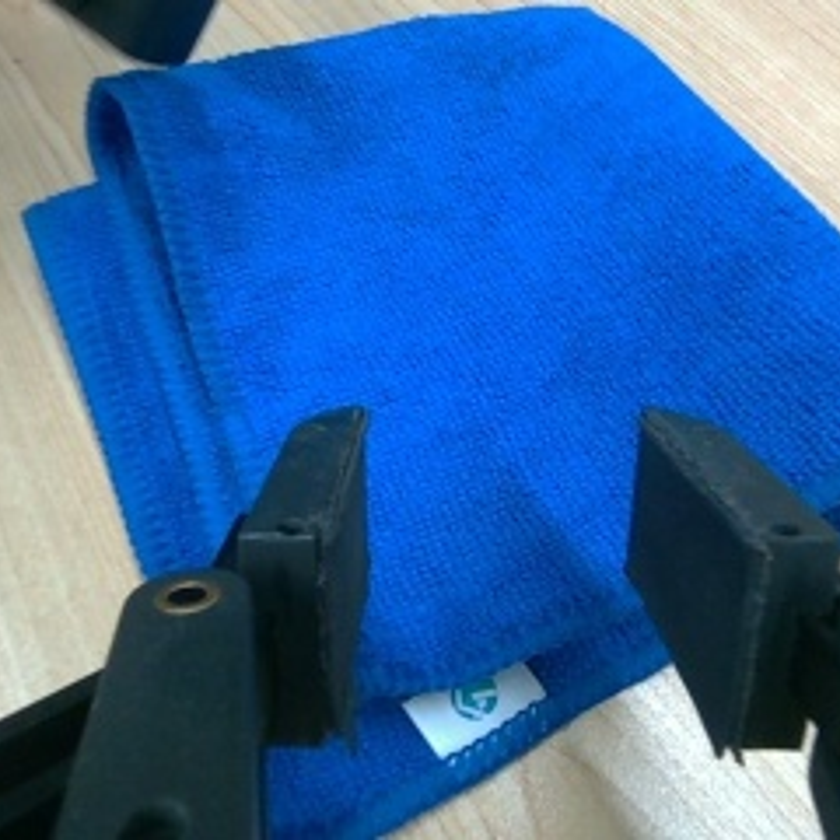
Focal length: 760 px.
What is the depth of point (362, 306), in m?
0.16
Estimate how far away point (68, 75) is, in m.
0.23
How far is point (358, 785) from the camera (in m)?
0.12
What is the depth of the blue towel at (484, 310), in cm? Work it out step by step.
Actual span ≈ 15.0 cm
Endpoints: (131, 528), (748, 148)
Span in the image = sqrt((748 - 131)^2 + (528 - 148)^2) = 725 px
Depth = focal length * actual span / span in the image = 760 * 15.0 / 725 = 15.7 cm
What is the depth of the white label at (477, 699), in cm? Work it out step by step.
Actual span ≈ 2.0 cm
Endpoints: (420, 734), (525, 671)
Span in the image = sqrt((525 - 420)^2 + (734 - 671)^2) = 122 px
Depth = focal length * actual span / span in the image = 760 * 2.0 / 122 = 12.5 cm
